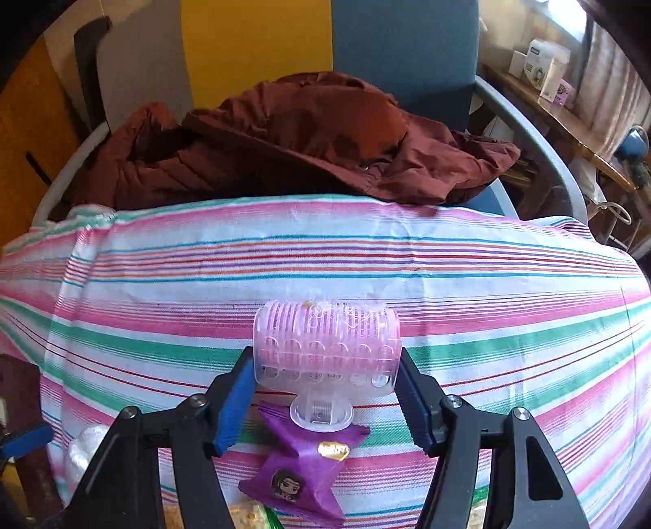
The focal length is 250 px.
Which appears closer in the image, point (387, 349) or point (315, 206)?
point (387, 349)

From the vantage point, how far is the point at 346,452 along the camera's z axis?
0.10 meters

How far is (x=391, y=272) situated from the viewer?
6.33 inches

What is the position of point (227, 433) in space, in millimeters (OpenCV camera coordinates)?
(-33, 51, 71)

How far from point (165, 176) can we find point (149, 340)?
0.20 meters

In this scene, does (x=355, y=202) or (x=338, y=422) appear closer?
(x=338, y=422)

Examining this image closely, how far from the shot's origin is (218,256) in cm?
16.9

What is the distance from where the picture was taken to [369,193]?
8.04 inches

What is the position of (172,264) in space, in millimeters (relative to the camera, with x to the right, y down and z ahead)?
(-116, -16, 167)

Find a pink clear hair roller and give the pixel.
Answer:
(328, 346)

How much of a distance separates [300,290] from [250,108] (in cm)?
22.3

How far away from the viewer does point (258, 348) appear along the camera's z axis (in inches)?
4.35

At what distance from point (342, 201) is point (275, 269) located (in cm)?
7.8

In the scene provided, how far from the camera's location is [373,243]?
0.559 ft

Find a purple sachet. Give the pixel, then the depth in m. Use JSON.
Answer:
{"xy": [303, 468], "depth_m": 0.088}

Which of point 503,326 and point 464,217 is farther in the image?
point 464,217

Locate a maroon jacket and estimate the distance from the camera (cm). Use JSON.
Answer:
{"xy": [285, 138], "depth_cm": 22.3}

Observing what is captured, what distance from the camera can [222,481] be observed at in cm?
10.7

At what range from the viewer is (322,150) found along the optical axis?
8.94 inches

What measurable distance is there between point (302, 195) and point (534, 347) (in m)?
0.23
